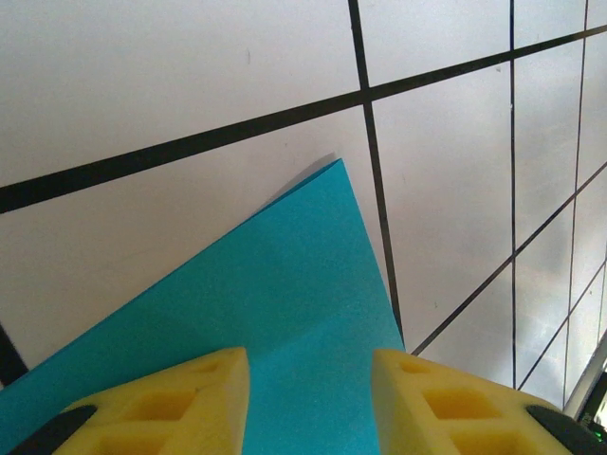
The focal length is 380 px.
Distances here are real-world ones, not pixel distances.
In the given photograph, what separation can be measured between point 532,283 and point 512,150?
93 millimetres

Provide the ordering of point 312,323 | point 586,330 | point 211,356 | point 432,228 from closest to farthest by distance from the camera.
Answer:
point 211,356
point 312,323
point 432,228
point 586,330

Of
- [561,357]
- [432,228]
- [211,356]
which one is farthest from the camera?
[561,357]

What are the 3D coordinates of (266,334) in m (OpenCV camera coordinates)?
(-0.009, 0.027, 0.097)

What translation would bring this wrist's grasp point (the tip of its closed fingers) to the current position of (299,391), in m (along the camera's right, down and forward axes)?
(-0.002, 0.013, 0.014)

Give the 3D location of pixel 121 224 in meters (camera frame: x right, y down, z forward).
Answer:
(-0.035, -0.001, 0.072)

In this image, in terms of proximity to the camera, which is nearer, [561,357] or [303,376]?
[303,376]

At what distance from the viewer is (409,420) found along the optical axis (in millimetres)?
64

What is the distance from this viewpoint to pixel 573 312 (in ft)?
0.981

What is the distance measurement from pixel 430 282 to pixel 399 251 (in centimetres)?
2.7

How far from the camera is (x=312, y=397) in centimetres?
11.2

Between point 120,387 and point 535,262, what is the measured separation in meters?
0.233

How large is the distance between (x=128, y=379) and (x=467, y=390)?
2.64 inches

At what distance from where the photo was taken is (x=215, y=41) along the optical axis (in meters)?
0.078

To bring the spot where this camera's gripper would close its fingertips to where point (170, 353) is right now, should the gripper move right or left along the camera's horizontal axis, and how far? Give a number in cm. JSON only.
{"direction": "left", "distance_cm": 3.0}

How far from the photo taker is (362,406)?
0.129 meters

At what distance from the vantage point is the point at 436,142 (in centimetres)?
13.7

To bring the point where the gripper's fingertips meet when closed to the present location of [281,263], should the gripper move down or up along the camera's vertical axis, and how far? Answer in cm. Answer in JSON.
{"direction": "up", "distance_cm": 2.6}

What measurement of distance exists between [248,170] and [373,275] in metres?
0.057

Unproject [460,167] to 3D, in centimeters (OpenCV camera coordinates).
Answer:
(6.4, -2.5, 15.0)

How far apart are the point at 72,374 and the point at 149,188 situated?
3.8 cm

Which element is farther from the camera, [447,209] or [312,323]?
[447,209]

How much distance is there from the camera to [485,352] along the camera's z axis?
19.4cm

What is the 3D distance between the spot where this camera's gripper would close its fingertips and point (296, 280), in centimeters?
2.2

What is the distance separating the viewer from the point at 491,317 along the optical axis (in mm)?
193

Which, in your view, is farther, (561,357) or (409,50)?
(561,357)

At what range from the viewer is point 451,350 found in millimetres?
170
